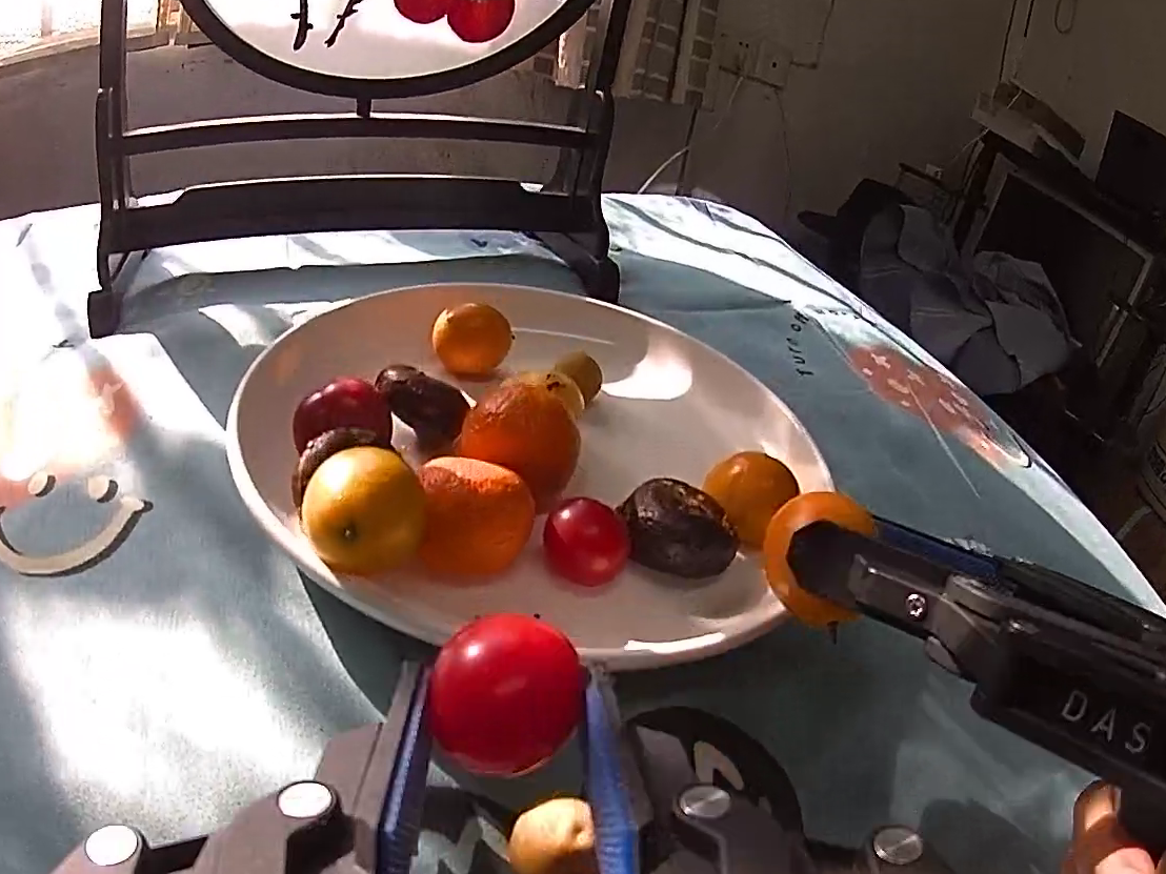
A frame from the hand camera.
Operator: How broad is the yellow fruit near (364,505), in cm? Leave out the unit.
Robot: 3.6
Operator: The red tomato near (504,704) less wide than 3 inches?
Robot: yes
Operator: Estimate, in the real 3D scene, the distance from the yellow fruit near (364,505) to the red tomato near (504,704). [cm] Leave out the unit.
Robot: 8.6
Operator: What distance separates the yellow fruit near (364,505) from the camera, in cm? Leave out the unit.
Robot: 17.5
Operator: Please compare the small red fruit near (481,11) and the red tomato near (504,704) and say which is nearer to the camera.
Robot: red tomato
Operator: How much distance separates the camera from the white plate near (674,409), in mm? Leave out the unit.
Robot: 338
